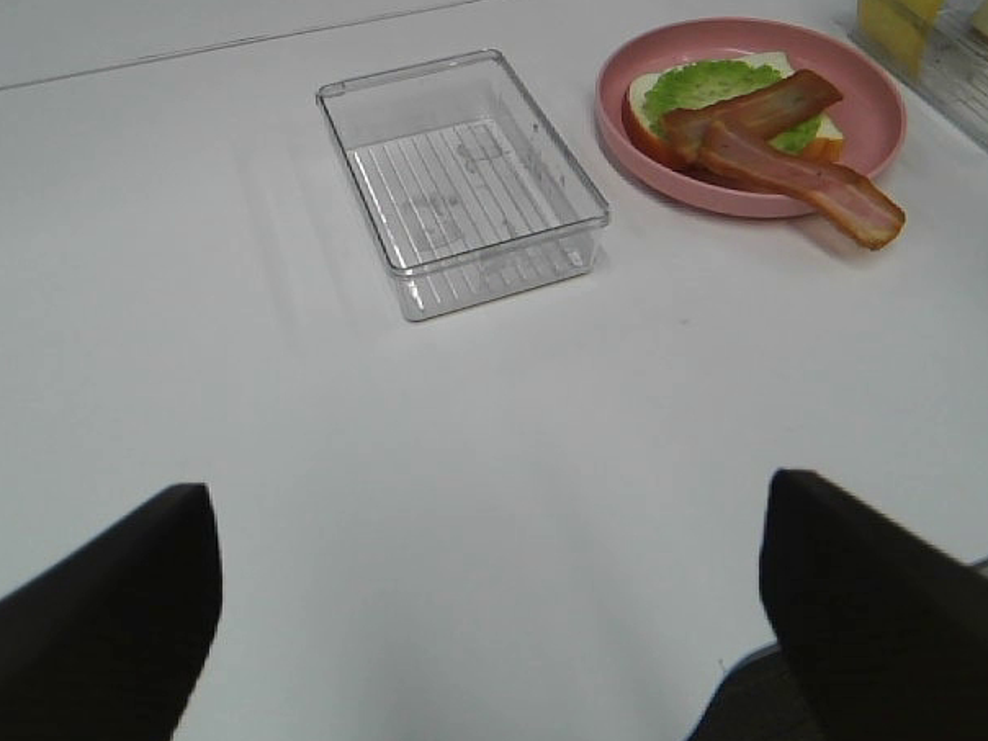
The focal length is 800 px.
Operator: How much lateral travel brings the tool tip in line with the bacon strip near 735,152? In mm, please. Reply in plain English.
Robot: Centering the tool tip on the bacon strip near 735,152 calls for a sideways translation of 164 mm to the right.
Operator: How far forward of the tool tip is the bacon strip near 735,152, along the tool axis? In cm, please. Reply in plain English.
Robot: The gripper's remaining advance to be level with the bacon strip near 735,152 is 41.4 cm.
